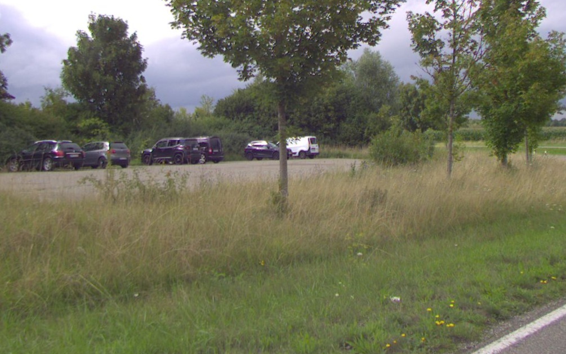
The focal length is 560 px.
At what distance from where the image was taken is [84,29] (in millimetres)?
42498

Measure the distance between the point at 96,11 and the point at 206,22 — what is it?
3554 centimetres

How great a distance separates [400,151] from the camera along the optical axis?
77.8 feet

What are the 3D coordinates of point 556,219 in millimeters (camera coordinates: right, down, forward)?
(5338, 769, 11450)

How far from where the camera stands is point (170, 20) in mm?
9777

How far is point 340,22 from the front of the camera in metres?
9.68

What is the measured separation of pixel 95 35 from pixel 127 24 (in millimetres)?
2614

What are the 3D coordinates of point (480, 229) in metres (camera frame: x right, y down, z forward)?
(3.41, 0.86, 10.05)

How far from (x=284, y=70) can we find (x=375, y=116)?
4767 centimetres

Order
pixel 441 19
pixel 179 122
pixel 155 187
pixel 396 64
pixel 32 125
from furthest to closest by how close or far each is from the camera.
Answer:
1. pixel 396 64
2. pixel 179 122
3. pixel 32 125
4. pixel 441 19
5. pixel 155 187

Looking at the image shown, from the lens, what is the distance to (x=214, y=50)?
33.5 feet

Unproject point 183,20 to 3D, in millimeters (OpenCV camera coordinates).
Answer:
(-1823, -2756, 9917)

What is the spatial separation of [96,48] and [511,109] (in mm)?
30616

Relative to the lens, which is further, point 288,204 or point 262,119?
point 262,119

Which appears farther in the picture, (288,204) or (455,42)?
(455,42)

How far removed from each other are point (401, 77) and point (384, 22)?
51.4 metres

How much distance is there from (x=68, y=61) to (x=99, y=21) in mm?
4120

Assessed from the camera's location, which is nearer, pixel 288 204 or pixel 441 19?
pixel 288 204

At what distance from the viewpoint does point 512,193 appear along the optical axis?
14312 mm

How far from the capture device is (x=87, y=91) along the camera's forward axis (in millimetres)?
41728

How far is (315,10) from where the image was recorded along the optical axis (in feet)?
29.4

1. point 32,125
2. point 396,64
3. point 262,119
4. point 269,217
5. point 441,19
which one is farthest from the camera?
point 396,64

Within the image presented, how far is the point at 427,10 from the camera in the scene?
16.0m
